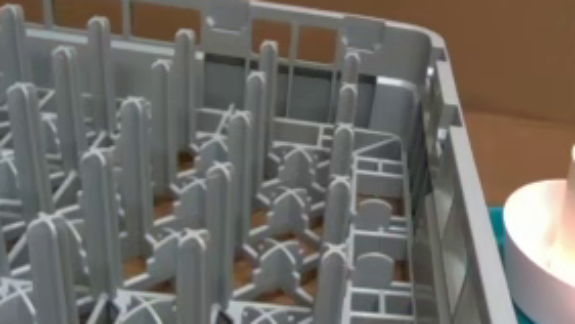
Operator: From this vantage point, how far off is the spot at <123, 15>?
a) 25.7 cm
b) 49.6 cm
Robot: b
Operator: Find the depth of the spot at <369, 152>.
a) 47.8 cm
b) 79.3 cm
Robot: a
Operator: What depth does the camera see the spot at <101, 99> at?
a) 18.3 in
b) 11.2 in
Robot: a
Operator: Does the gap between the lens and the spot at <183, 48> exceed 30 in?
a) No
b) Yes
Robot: a
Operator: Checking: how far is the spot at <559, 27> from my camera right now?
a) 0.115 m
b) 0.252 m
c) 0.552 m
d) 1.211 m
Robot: c
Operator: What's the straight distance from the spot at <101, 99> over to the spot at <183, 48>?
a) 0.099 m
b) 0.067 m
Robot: b
